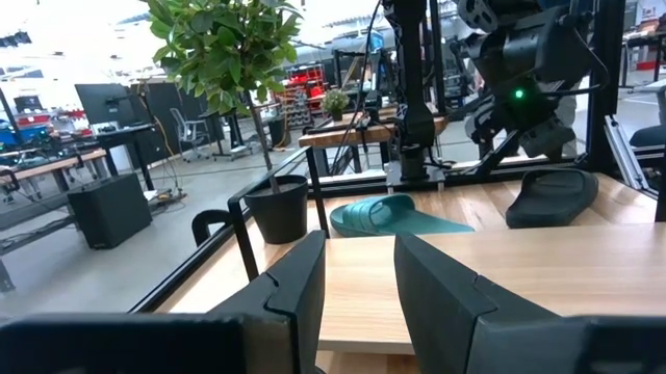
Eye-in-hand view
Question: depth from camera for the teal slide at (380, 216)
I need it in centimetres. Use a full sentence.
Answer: The scene depth at the teal slide at (380, 216) is 54.1 cm.

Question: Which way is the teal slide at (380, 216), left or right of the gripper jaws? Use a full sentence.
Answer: To center on the teal slide at (380, 216), the arm must translate right.

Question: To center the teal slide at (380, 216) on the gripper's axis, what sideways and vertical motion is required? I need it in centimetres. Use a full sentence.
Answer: Move the gripper 6.0 cm to the right and 16.9 cm down.

